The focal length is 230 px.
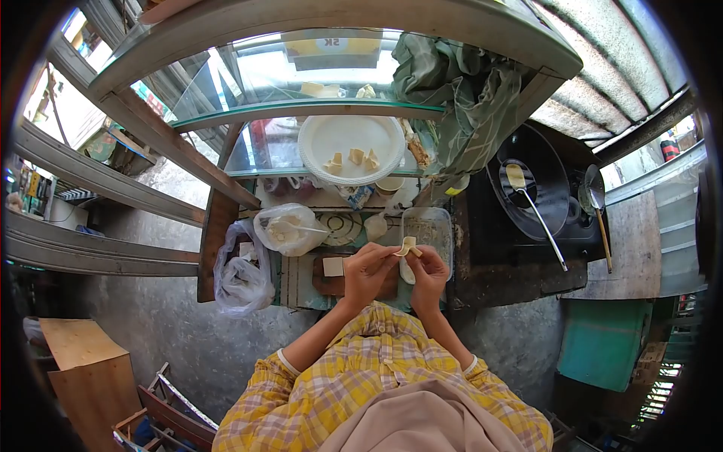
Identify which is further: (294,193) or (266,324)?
(266,324)

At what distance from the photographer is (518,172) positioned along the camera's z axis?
596 mm

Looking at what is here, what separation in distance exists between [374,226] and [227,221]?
0.407 metres

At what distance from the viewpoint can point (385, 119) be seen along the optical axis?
449 mm

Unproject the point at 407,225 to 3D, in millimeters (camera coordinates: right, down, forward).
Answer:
(131, 8, 664)

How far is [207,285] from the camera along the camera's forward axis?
45.8 centimetres

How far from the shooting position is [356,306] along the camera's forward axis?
0.342m

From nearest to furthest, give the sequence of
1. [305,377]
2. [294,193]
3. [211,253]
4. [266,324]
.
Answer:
[305,377]
[211,253]
[294,193]
[266,324]

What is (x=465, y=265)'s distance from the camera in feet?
2.118

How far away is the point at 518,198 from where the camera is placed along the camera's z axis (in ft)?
1.946

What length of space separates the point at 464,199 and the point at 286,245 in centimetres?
54.7

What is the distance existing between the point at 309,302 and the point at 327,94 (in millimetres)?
547

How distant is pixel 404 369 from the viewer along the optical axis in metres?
0.253

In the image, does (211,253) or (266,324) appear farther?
(266,324)

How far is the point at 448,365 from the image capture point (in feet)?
0.841

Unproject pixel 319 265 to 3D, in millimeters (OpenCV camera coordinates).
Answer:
(-114, 116, 606)

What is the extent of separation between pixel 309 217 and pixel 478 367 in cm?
47.6

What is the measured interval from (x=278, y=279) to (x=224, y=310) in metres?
0.191

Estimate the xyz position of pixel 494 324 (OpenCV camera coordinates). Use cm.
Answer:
(97.1, 74.3, 137.3)

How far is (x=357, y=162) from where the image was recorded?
1.396 ft

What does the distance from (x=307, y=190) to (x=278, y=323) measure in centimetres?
106.3

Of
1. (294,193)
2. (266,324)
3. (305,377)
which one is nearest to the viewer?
(305,377)
